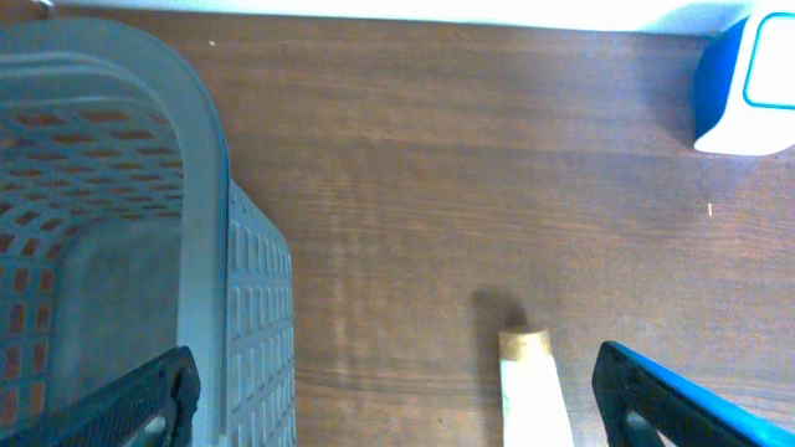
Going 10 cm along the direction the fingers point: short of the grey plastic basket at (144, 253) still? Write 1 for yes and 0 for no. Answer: 1
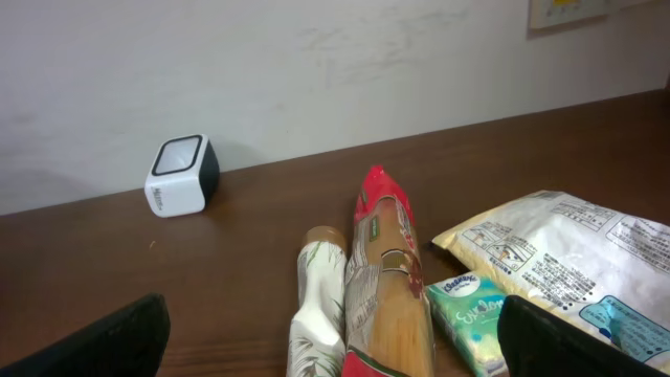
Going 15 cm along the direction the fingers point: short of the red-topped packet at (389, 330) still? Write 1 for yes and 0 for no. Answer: 0
